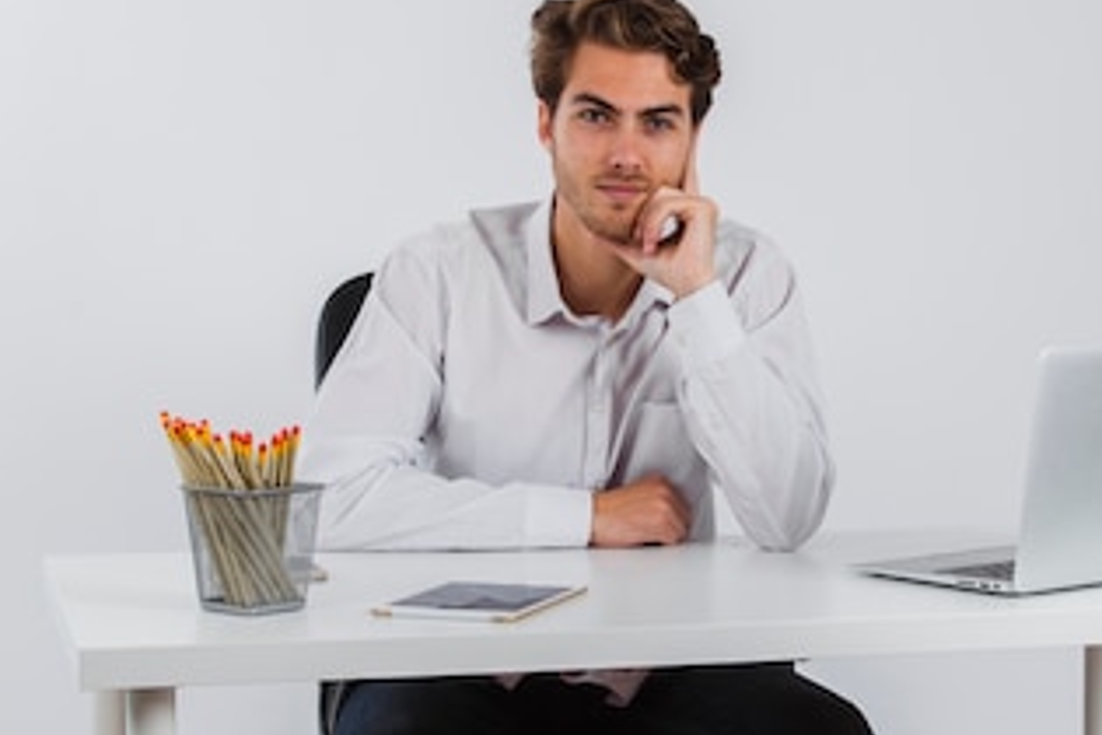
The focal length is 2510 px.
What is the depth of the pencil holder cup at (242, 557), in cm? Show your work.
Edge pixels: (189, 549), (315, 549)
Actual size ≈ 10.3 cm
Size in the image = 315 − 189 = 126 px
Depth = focal length × actual size / size in the image = 2510 × 10.3 / 126 = 205.2 cm
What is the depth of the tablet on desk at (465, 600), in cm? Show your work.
Edge pixels: (372, 607), (585, 590)
Actual size ≈ 17.9 cm
Size in the image = √((585 − 372)² + (607 − 590)²) = 214 px
Depth = focal length × actual size / size in the image = 2510 × 17.9 / 214 = 209.9 cm
